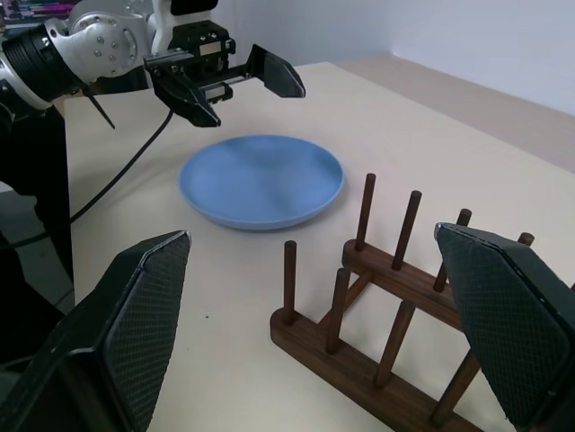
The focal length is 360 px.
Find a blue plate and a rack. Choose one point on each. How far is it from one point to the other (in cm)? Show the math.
Blue plate: at (260, 181), depth ≈ 42.7 cm
Rack: at (386, 315), depth ≈ 28.0 cm
Offset across the image ≈ 16.3 cm
Depth offset = 42.7 - 28.0 = 14.7 cm
Straight-line distance = √(offset across the image² + depth offset²) = √(16.3² + 14.7²) = 21.9 cm
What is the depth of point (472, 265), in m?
0.084
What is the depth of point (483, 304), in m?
0.079
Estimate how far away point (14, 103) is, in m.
0.319
